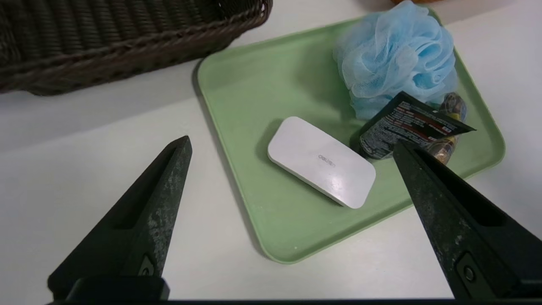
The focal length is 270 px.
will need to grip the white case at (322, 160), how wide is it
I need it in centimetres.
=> 6.3 cm
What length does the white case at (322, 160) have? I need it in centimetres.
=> It comes to about 12.9 cm.
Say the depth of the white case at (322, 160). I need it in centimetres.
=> Close to 31.2 cm.
